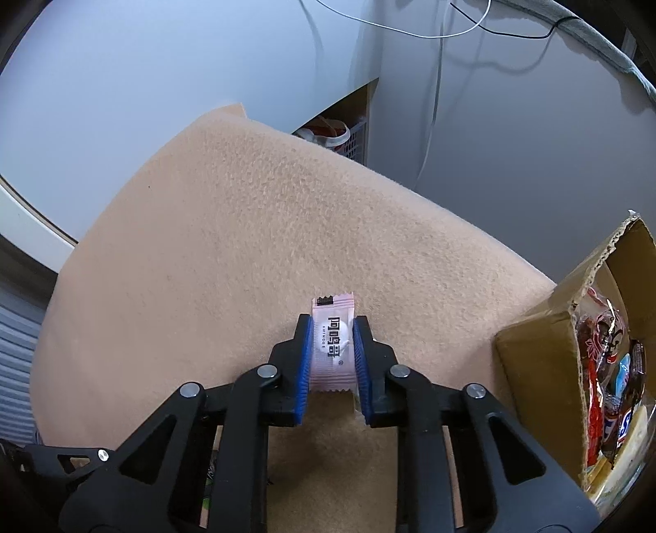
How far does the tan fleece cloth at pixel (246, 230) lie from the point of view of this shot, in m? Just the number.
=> 0.151
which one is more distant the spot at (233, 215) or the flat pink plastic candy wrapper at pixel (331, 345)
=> spot at (233, 215)
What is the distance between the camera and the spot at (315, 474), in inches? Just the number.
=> 3.7
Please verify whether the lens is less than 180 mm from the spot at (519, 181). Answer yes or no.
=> No.
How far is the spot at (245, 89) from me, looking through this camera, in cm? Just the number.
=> 25.5
